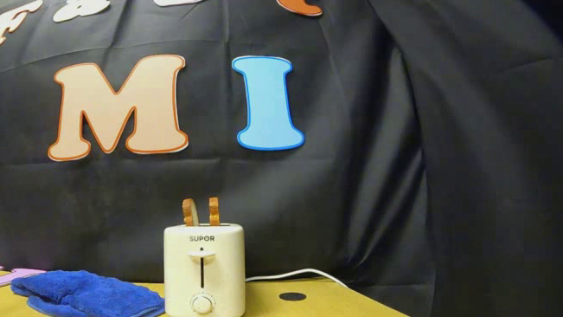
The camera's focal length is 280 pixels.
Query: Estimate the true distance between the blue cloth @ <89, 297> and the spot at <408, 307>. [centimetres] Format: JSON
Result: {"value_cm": 75.5}
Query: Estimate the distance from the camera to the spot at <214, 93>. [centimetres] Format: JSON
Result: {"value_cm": 72.9}
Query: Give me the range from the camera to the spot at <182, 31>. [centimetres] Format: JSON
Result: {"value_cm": 75.4}
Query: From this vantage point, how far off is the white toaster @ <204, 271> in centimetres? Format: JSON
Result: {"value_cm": 37.4}
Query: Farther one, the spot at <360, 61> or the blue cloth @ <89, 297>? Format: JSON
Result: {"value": "spot at <360, 61>"}
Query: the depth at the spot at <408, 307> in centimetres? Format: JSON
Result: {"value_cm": 59.6}
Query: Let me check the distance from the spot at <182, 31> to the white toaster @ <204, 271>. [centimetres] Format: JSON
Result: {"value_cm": 77.5}
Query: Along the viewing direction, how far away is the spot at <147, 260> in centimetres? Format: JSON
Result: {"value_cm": 61.5}
